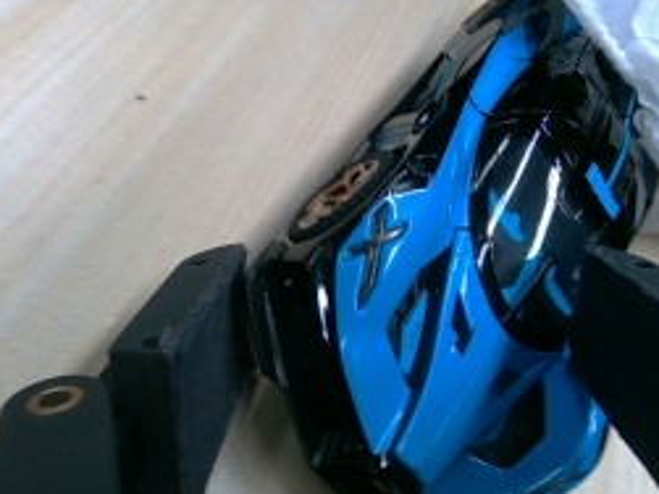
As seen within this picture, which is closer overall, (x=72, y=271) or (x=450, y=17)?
(x=72, y=271)

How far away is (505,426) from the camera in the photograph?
0.082 metres

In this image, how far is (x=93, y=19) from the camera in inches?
5.31

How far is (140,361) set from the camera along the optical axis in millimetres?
63

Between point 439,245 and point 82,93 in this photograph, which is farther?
point 82,93

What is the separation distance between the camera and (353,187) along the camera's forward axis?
92mm

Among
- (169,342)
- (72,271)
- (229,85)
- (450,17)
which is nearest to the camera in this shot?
(169,342)

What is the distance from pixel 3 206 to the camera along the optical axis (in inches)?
4.18

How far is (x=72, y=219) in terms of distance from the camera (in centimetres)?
11.0

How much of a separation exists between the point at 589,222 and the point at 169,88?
0.313 feet

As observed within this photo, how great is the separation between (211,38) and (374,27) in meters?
0.054

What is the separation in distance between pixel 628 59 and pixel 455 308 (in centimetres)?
7.2

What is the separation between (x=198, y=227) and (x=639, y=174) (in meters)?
0.093

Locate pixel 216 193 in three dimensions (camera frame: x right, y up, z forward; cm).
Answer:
(-2.4, 1.2, 12.4)

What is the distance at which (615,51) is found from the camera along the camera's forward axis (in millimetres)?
110

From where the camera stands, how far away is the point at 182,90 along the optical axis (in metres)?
0.134

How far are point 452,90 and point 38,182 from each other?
79 mm

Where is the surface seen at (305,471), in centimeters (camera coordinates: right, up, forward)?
(-0.4, -4.0, 10.2)

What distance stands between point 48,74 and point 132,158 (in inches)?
1.02

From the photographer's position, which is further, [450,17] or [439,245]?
[450,17]

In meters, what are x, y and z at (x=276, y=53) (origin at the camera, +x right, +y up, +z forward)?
(-0.014, 0.051, 0.152)

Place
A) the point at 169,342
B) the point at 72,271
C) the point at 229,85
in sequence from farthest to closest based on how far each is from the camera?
the point at 229,85, the point at 72,271, the point at 169,342

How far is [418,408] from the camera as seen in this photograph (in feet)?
0.250
